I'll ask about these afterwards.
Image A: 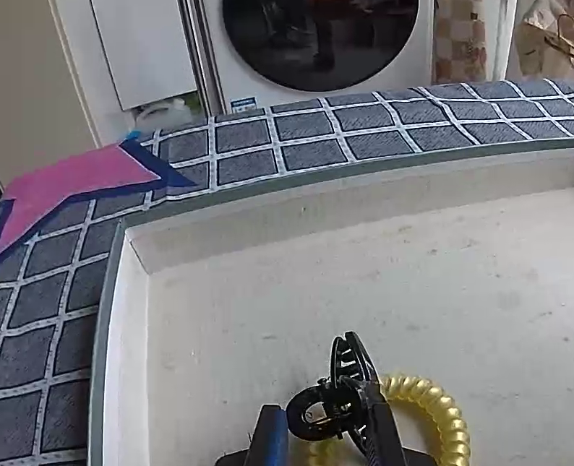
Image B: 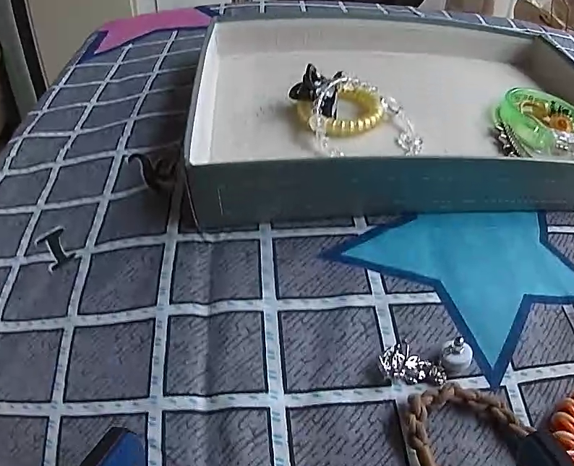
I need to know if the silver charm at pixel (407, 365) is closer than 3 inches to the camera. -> No
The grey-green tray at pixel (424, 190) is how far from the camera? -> Approximately 8.2 inches
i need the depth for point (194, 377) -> Approximately 6.2 inches
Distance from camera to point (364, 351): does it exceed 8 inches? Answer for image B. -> No
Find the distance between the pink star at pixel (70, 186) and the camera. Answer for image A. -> Approximately 12.2 inches
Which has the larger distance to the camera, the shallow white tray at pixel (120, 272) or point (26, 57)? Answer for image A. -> Point (26, 57)
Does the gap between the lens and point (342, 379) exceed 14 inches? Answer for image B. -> No
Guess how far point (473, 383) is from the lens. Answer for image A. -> Approximately 5.7 inches
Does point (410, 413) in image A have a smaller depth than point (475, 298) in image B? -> Yes
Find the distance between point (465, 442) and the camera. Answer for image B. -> Approximately 5.3 inches
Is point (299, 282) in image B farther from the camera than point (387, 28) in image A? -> No
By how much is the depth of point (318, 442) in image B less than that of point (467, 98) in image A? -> 7.8 inches
